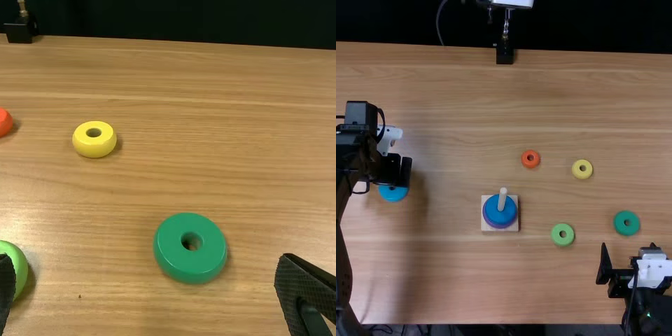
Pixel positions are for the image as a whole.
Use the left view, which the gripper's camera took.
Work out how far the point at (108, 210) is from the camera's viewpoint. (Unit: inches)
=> Close to 9.8 in.
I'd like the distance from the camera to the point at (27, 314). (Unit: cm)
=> 17.8 cm, roughly.
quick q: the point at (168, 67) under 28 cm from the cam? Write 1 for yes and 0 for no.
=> 0
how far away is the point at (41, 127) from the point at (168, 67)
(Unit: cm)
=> It's about 24.9 cm.
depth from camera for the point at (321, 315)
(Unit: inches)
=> I'd say 3.3 in.
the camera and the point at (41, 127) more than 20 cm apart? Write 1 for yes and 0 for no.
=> 1
